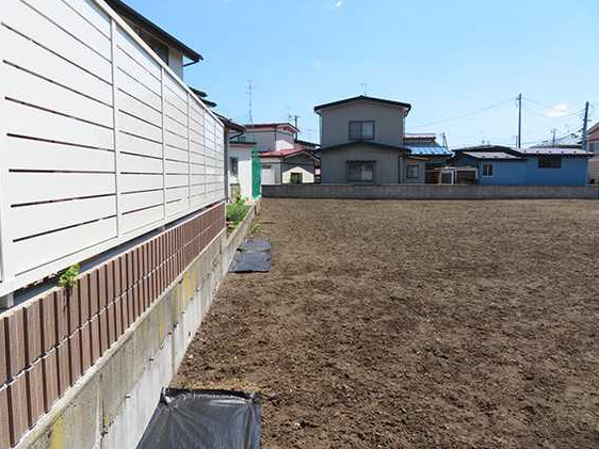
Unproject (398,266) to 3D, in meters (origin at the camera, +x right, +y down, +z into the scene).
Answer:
(1.73, 0.73, 7.33)

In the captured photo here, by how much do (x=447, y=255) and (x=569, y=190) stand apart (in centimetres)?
1858

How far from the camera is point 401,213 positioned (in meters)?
15.2

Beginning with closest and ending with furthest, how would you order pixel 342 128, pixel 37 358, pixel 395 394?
pixel 37 358 → pixel 395 394 → pixel 342 128

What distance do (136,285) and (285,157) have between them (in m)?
26.0

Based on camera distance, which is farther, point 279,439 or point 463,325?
point 463,325

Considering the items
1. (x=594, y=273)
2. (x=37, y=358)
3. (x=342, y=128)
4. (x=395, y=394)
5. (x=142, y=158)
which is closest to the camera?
(x=37, y=358)

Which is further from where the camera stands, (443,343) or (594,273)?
(594,273)

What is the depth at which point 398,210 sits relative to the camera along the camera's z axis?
53.5 feet

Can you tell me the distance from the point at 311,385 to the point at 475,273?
4.45 m

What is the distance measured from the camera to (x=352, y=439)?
2782 mm

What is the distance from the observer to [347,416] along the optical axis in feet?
9.94

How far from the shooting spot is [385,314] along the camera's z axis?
4990mm

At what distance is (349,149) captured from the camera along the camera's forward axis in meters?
26.0

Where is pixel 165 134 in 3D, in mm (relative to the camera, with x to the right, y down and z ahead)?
(-1090, -730, 3357)

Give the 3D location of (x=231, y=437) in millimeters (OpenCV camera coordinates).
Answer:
(-441, 1386, 2708)

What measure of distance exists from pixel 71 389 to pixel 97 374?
0.20 meters

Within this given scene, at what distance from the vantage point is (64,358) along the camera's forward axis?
1753 millimetres

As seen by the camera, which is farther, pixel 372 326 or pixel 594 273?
pixel 594 273

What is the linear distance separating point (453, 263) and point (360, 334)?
12.3 feet

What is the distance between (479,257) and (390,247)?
175 centimetres

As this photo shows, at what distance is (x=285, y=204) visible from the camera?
18.8 metres

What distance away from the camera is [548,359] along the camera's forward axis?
3880mm
